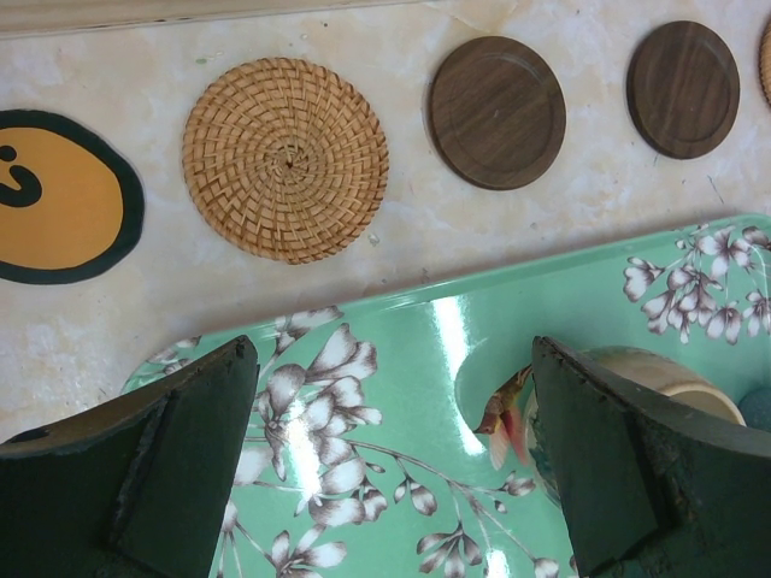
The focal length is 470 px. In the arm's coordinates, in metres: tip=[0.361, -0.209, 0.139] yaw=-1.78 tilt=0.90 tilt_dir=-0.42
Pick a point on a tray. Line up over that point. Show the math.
Tray: at (378, 484)
Where the gripper would land: (343, 325)
Gap right in the image ≈ 0.021 m
Gap up in the image ≈ -0.094 m
Image right, in the arm's axes = (cos(yaw), sin(yaw)) = (cos(-1.78), sin(-1.78)) = (-0.208, -0.978)
Image up, in the arm's axes = (-sin(yaw), cos(yaw)) = (0.978, -0.208)
Move = gap right × image right + gap up × image up = 0.021 × (-0.208, -0.978) + (-0.094) × (0.978, -0.208) = (-0.096, -0.001) m
New position = tip + move = (0.361, -0.209) + (-0.096, -0.001) = (0.265, -0.210) m
Length of the move = √((-0.096)² + (-0.001)²) = 0.096 m
Lined up before the move (within 0.02 m)? 0.096 ≥ 0.02, so no
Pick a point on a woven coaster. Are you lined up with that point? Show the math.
Woven coaster: at (284, 149)
Where the gripper would land: (343, 325)
Gap right in the image ≈ -0.032 m
Gap up in the image ≈ 0.094 m
Image right, in the arm's axes = (cos(yaw), sin(yaw)) = (cos(-1.78), sin(-1.78)) = (-0.208, -0.978)
Image up, in the arm's axes = (-sin(yaw), cos(yaw)) = (0.978, -0.208)
Move = gap right × image right + gap up × image up = -0.032 × (-0.208, -0.978) + 0.094 × (0.978, -0.208) = (0.099, 0.012) m
New position = tip + move = (0.361, -0.209) + (0.099, 0.012) = (0.460, -0.197) m
Length of the move = √(0.099² + 0.012²) = 0.100 m
Lined up (within 0.02 m)? 0.100 ≥ 0.02, so no
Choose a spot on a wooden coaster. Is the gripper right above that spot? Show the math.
Wooden coaster: at (496, 102)
Where the gripper would land: (343, 325)
Gap right in the image ≈ 0.090 m
Gap up in the image ≈ 0.131 m
Image right, in the arm's axes = (cos(yaw), sin(yaw)) = (cos(-1.78), sin(-1.78)) = (-0.208, -0.978)
Image up, in the arm's axes = (-sin(yaw), cos(yaw)) = (0.978, -0.208)
Move = gap right × image right + gap up × image up = 0.090 × (-0.208, -0.978) + 0.131 × (0.978, -0.208) = (0.109, -0.115) m
New position = tip + move = (0.361, -0.209) + (0.109, -0.115) = (0.470, -0.324) m
Length of the move = √(0.109² + (-0.115)²) = 0.158 m
Lined up (within 0.02 m)? 0.158 ≥ 0.02, so no
